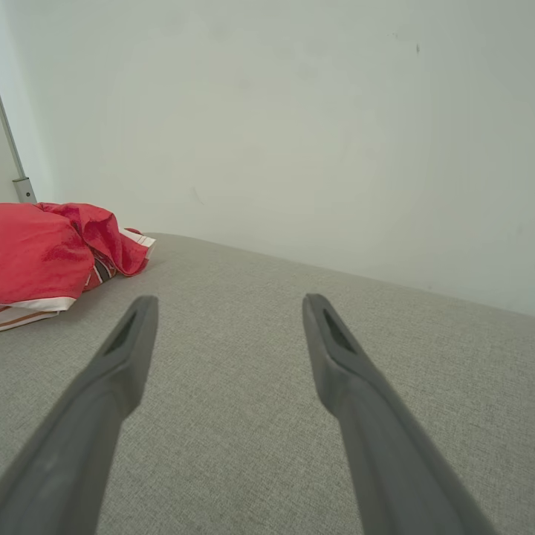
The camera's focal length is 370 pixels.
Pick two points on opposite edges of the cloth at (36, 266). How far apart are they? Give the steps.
Physical span ≈ 12.1 cm
Opposite edges: (36, 204), (36, 320)
Apparent span = 320 − 204 = 116 px
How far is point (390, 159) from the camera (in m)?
0.478
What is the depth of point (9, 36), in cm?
87.3
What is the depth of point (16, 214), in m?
0.361
